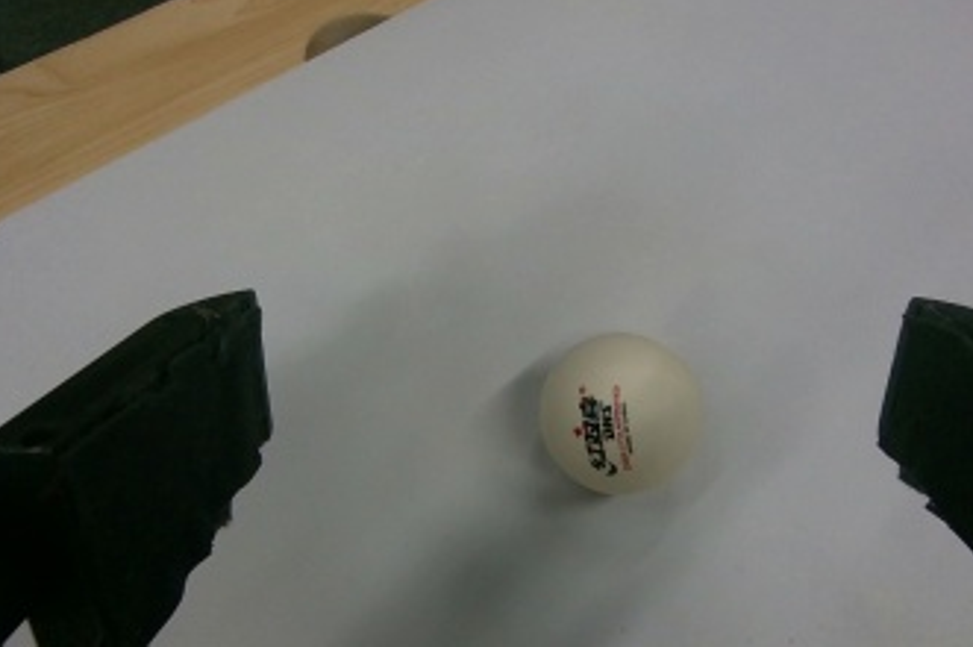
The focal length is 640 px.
What distance separates the table tennis ball seen at (x=621, y=395) from the camera? No need to be exact.
Answer: Around 6 inches.
